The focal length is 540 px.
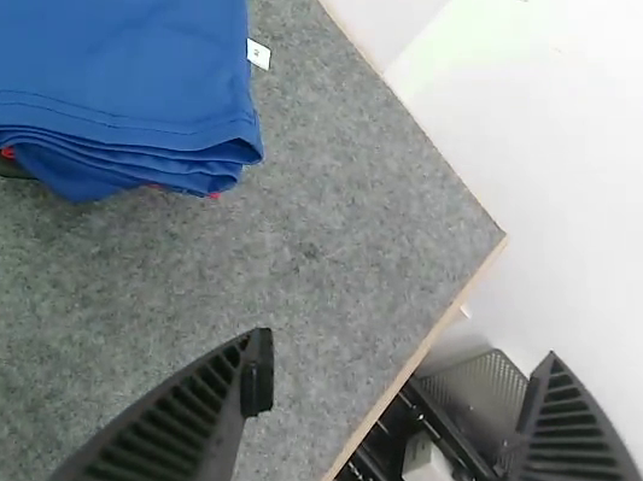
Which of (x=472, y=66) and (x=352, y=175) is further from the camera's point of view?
(x=472, y=66)

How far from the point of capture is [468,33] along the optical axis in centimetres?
63.3

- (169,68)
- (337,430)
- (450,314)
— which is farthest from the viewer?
(450,314)

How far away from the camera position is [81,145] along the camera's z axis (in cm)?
26.0

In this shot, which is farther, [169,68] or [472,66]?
[472,66]

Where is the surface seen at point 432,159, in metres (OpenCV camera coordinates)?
(0.100, -0.073, 0.496)

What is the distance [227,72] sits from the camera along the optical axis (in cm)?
30.2

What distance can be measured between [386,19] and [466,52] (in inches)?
4.87

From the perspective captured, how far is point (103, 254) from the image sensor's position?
0.29 m

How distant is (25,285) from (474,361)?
32.40 inches

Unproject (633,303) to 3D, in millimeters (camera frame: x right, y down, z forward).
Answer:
(400, 81, 707)

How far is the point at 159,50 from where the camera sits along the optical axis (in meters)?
0.29

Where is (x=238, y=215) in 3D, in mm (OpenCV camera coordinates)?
(-54, -17, 354)

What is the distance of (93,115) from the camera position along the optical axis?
263mm

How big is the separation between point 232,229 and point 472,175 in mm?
472

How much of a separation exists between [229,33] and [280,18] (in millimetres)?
163

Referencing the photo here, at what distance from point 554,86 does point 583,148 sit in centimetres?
8.1

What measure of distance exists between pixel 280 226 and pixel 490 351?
2.179 feet

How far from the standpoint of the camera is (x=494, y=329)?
0.88 m

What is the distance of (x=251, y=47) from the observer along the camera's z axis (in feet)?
1.06

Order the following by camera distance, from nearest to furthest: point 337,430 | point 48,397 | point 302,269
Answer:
1. point 48,397
2. point 337,430
3. point 302,269

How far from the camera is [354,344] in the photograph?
1.187ft

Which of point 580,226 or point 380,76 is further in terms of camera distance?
point 580,226
